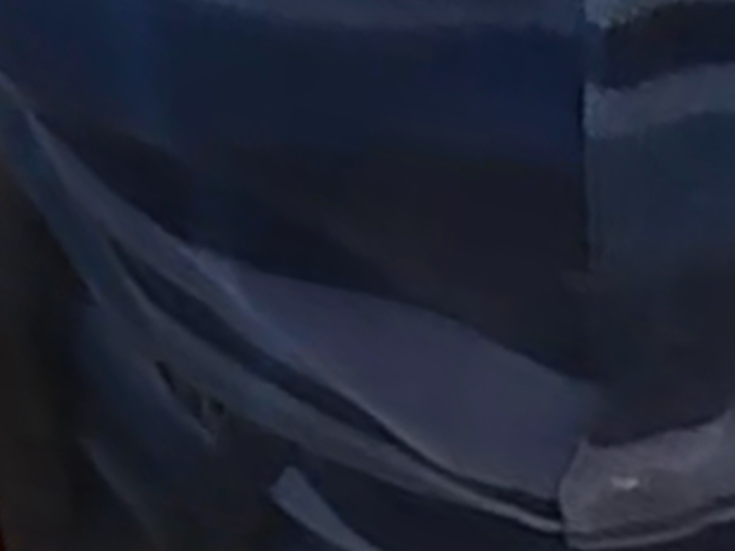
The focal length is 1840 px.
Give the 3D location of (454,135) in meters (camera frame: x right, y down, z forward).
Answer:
(0.013, -0.021, 0.280)

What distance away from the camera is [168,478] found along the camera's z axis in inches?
21.82

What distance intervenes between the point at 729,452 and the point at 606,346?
63mm

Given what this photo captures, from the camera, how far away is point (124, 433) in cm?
54.8

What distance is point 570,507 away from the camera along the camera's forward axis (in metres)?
0.381

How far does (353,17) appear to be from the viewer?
0.269 meters

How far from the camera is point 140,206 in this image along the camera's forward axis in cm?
34.5

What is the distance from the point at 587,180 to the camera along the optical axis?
0.904ft

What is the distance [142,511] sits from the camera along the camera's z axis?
1.930ft

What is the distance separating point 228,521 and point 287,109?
0.915 ft

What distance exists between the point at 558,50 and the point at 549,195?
0.098 feet

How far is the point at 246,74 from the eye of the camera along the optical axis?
0.281 meters

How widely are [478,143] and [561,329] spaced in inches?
1.95

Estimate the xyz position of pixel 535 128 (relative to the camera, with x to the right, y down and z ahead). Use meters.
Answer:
(0.025, -0.022, 0.272)

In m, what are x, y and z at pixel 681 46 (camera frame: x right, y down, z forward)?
(0.044, -0.032, 0.255)

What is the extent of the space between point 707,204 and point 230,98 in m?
0.076

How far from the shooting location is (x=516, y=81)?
26.6cm
